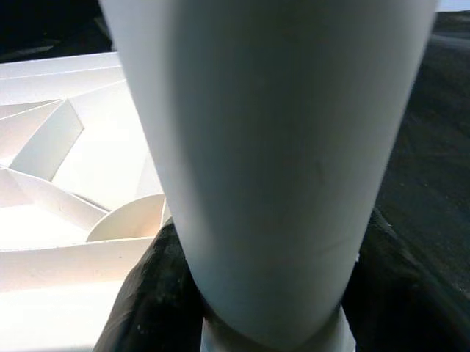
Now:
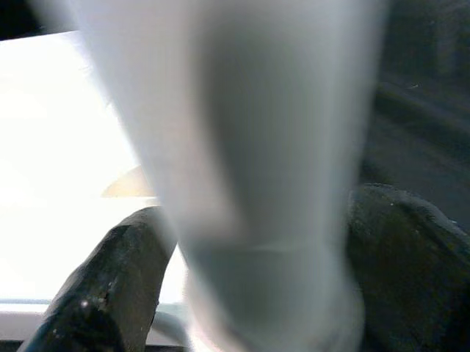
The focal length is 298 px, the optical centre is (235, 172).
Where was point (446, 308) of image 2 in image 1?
on the gripper
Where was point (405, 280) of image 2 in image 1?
on the gripper
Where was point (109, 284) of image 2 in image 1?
on the gripper
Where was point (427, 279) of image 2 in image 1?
on the gripper
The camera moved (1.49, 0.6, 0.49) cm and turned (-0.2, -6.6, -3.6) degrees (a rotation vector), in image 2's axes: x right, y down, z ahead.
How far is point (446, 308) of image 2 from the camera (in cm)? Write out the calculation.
Match in image 1: it moves with the camera, so can't triangulate
Depth: about 5.9 cm
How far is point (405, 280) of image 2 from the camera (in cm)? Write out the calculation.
Match in image 1: it moves with the camera, so can't triangulate
Depth: about 6.6 cm
